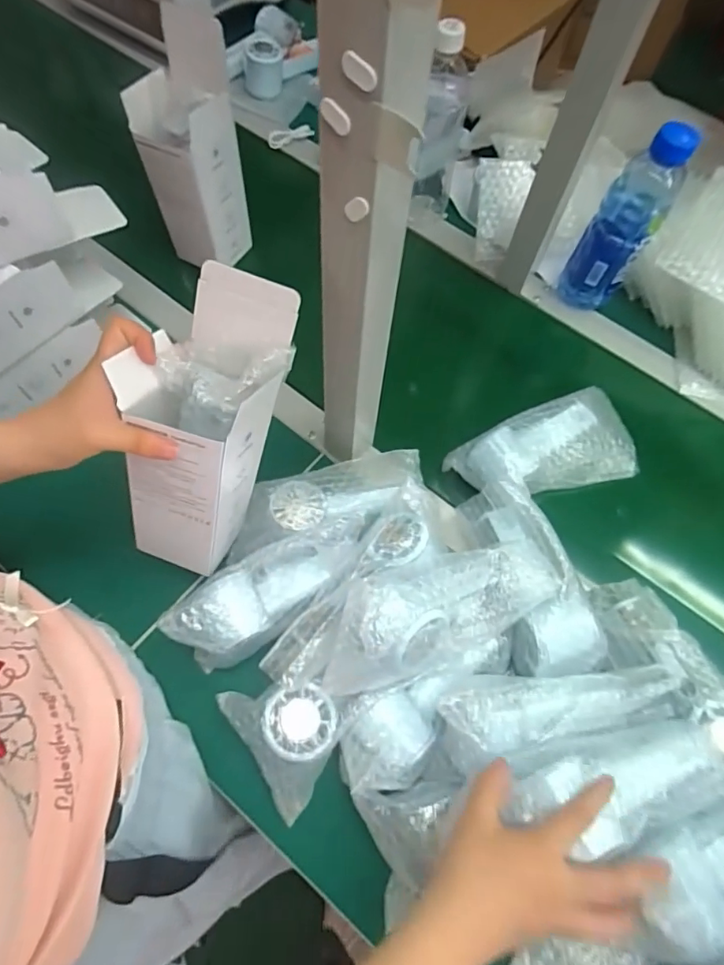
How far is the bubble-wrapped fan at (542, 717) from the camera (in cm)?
41.4
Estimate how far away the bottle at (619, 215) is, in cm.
60.3
